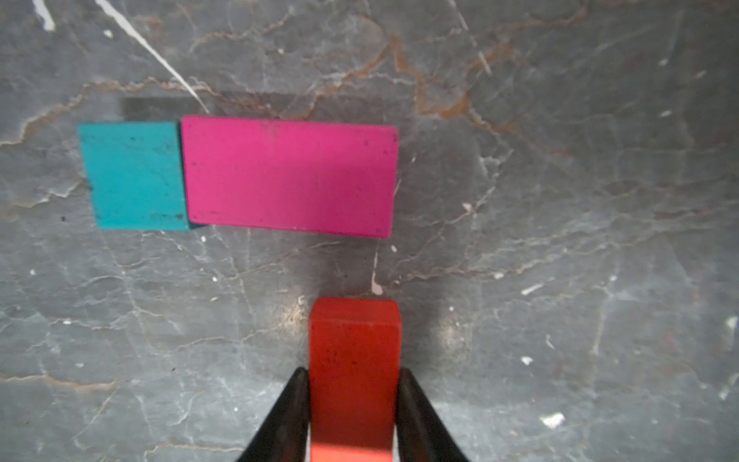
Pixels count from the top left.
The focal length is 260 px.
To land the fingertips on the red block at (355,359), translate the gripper 2 mm left, 19 mm up and 8 mm back.
